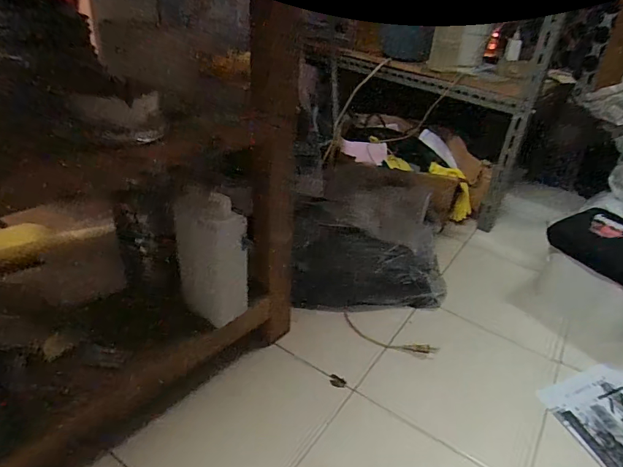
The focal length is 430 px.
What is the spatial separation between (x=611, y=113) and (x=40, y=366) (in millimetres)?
1289

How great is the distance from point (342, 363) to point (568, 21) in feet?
3.98

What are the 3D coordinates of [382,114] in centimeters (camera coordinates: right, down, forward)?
(21.6, -35.6, 127.4)

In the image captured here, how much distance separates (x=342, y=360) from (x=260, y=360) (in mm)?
151

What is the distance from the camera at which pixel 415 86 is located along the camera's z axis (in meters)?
1.19

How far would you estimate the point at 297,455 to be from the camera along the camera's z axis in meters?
0.65

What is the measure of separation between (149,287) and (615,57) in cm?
118.4

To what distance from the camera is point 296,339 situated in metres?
0.84

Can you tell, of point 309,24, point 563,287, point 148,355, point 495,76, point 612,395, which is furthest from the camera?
point 309,24

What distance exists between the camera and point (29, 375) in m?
0.57

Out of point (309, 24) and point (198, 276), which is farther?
point (309, 24)

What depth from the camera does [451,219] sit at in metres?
1.20

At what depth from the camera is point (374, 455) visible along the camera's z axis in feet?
2.09

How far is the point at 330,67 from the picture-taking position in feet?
4.06

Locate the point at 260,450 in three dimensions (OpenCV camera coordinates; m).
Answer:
(-0.074, 0.325, 0.652)

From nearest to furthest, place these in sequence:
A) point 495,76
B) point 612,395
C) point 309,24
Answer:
point 612,395 → point 495,76 → point 309,24

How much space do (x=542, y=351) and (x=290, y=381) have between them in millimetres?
506

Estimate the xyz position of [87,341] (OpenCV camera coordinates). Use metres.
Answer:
(-0.304, 0.147, 0.621)

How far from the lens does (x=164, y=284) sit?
2.194 ft

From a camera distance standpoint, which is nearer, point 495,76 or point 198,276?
point 198,276

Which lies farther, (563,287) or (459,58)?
(459,58)

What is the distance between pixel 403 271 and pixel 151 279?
20.00 inches

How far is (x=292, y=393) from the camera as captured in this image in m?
0.73
